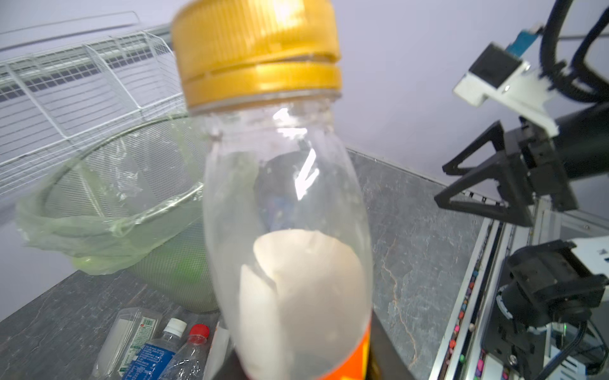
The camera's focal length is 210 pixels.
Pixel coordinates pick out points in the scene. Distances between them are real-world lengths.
Q: distance between pixel (479, 42) and pixel (94, 168)?
roughly 770 mm
Please tell me the depth of pixel (479, 42) as seen from the camera.
Maybe 462 mm.
what depth is pixel (496, 179) at
Roughly 192 mm from the viewpoint.
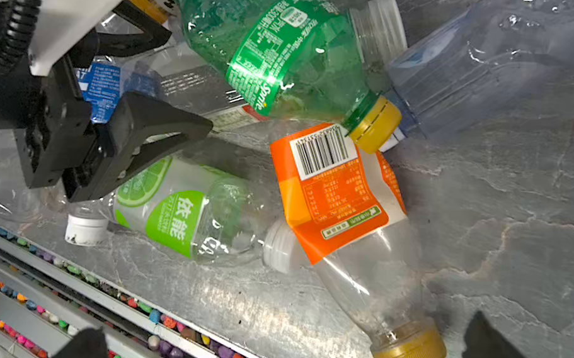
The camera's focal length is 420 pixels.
Q: distance between pixel (416, 289) and pixel (180, 266)?
roughly 189 mm
Please tell me the depth of pixel (382, 311) as seen from the camera.
Maybe 260 mm.
what depth is pixel (180, 266) at
Roughly 360 mm from the viewpoint.
